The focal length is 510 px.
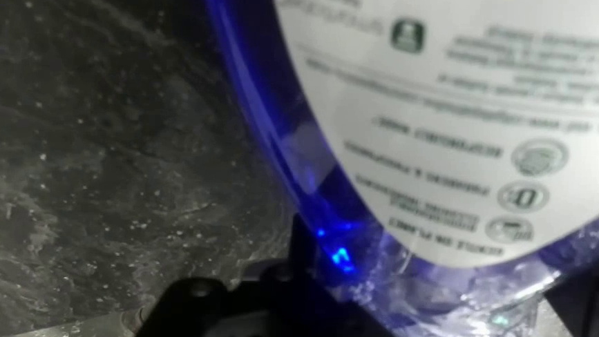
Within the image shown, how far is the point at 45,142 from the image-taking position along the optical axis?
16.3cm

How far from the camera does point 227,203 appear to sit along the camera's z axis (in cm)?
19.0

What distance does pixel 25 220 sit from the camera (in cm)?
18.8

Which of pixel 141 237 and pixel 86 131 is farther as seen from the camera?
pixel 141 237

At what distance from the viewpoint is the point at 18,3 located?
0.131 meters

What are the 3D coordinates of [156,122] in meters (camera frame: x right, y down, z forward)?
(-0.044, -0.014, 0.161)

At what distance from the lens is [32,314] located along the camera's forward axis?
23.1 centimetres

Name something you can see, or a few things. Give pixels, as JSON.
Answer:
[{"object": "bottle", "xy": [503, 100]}]

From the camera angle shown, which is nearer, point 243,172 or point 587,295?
point 587,295

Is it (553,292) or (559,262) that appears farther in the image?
(553,292)

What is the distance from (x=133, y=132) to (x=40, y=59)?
0.032m

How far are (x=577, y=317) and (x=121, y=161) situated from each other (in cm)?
14.5

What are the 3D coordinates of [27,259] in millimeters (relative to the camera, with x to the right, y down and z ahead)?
(-104, 35, 203)

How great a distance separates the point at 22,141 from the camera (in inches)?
6.39

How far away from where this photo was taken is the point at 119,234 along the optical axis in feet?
0.645

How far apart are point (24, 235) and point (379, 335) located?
0.153 m

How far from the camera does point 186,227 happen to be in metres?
0.197

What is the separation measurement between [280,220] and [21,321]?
129 millimetres
